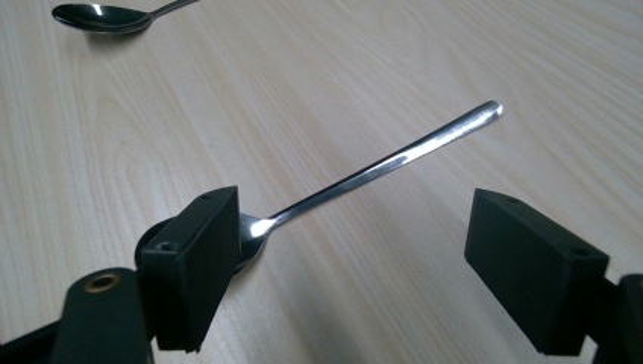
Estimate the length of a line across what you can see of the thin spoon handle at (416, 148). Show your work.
Real span ≈ 13.5 cm
Opposite edges: (271, 226), (500, 105)
Apparent span = √((500 - 271)² + (226 - 105)²) = 259 px
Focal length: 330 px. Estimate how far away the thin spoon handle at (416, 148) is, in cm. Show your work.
Distance = focal length · real span / apparent span = 330 · 13.5 / 259 = 17.2 cm
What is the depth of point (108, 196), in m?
0.16
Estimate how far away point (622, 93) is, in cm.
17.6
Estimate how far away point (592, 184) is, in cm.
15.3
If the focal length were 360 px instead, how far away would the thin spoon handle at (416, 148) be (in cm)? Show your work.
Distance = focal length · real span / apparent span = 360 · 13.5 / 259 = 18.8 cm
